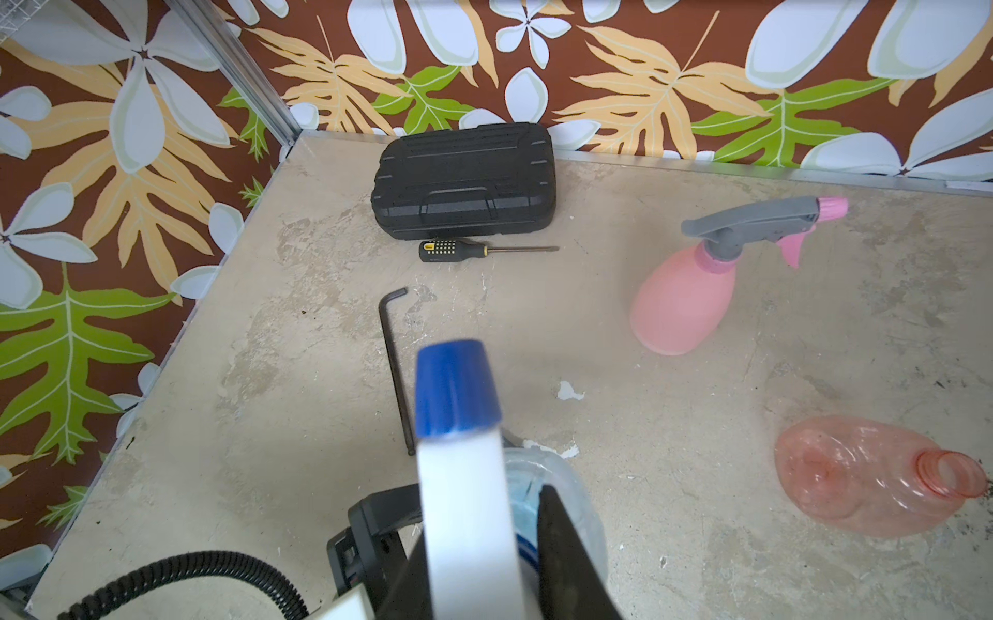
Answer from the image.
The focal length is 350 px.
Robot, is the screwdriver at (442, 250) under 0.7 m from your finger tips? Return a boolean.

true

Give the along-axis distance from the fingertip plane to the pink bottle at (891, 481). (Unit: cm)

15.3 cm

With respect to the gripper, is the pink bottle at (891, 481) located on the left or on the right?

right

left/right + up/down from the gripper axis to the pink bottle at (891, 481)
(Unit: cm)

right by 35.1 cm, down by 17.8 cm

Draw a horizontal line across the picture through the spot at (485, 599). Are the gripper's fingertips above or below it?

above

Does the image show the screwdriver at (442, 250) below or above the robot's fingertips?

above

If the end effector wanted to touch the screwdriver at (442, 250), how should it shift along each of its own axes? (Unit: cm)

left by 7.4 cm, down by 5.7 cm, forward by 39.3 cm

